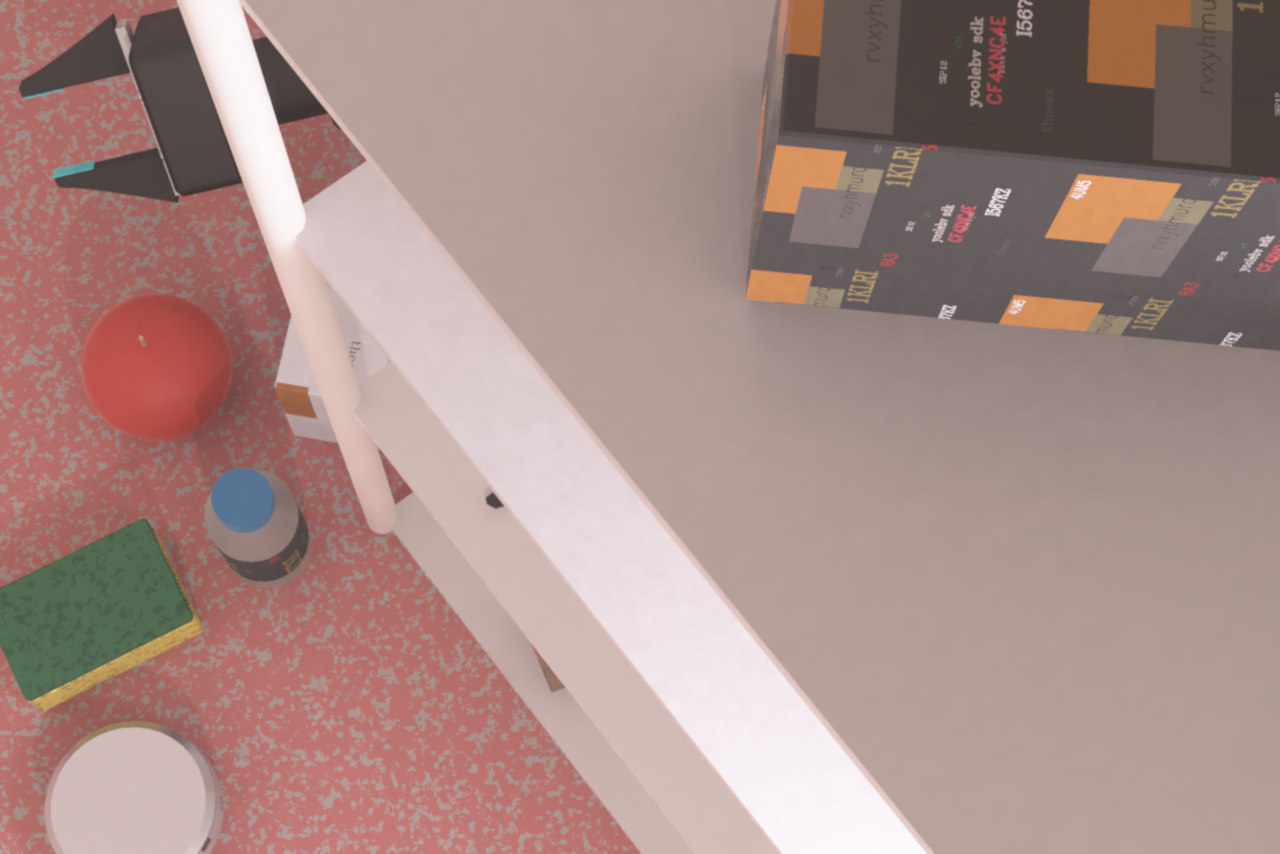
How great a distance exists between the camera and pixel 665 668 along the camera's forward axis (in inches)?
28.51

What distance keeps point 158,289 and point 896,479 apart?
2.444ft

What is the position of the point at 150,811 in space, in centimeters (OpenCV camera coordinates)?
(-24.4, 19.2, 107.6)

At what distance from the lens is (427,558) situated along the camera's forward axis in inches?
45.16

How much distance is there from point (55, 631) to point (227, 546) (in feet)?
0.343

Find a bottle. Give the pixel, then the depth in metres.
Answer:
[258, 527], 1.067 metres

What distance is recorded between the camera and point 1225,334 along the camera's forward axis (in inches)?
21.28

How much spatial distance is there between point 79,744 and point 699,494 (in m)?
0.645

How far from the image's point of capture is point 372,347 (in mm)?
1103

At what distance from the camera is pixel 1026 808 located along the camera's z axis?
512 millimetres

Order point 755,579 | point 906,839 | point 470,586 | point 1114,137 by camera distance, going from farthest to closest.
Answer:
point 470,586
point 906,839
point 755,579
point 1114,137

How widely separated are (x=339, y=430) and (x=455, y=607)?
0.186 m

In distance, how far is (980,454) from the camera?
1.766ft

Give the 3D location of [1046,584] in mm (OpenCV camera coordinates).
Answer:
(100, 39, 529)

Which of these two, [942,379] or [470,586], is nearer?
[942,379]

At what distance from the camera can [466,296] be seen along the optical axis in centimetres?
76.2

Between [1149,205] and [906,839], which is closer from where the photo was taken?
[1149,205]

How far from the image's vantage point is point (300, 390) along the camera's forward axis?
1.095 m
